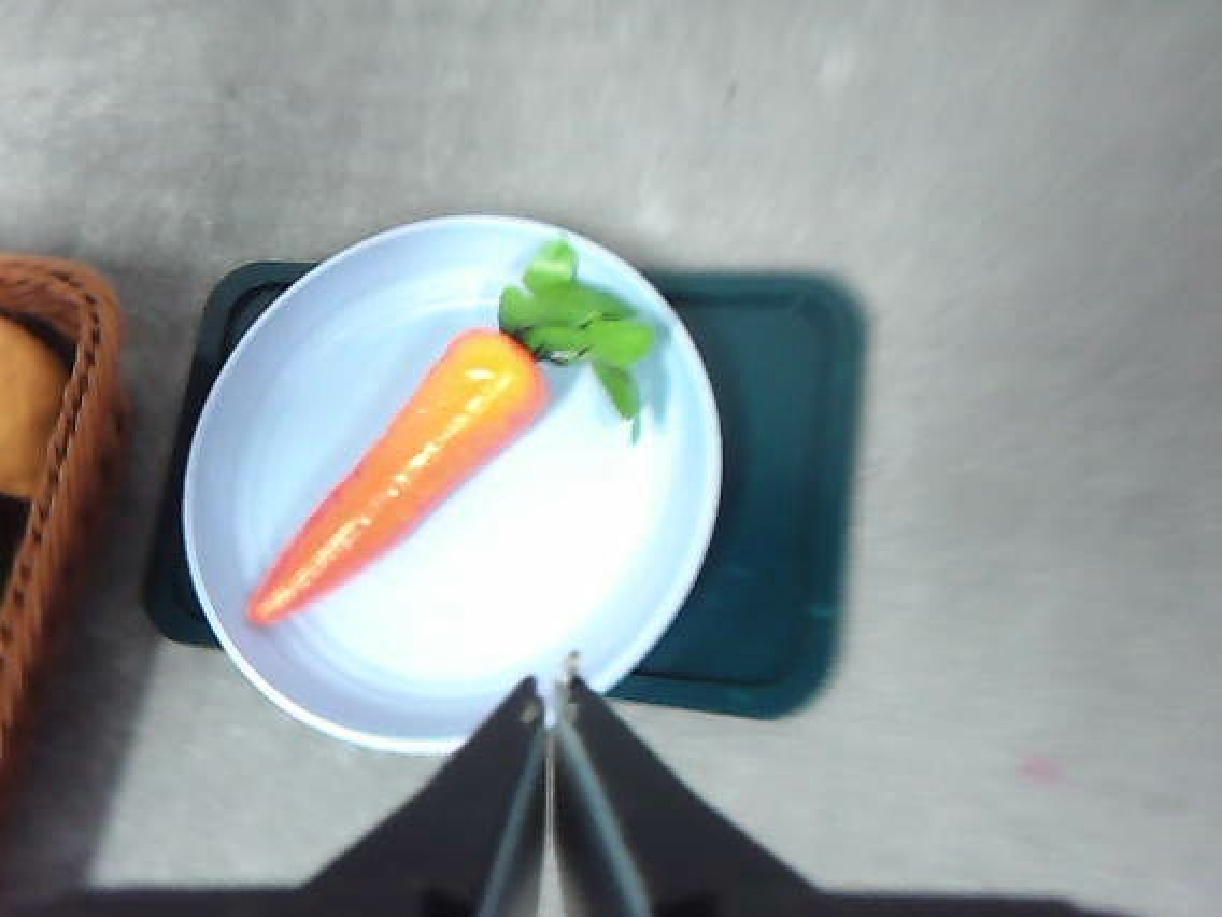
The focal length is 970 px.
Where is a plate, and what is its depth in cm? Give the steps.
Position in the image: (569, 549)
Opposite edges: (191, 577), (706, 381)
Apparent span = √((706 - 191)² + (577 - 381)²) = 551 px
Physical span ≈ 19.6 cm
Distance = focal length · physical span / apparent span = 970 · 19.6 / 551 = 34.5 cm
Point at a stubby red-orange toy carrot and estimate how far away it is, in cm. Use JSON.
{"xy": [482, 392], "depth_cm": 33.2}
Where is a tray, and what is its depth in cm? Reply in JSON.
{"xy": [745, 646], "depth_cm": 33.5}
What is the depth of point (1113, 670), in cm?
31.4
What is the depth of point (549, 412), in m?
0.364
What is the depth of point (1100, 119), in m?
0.354
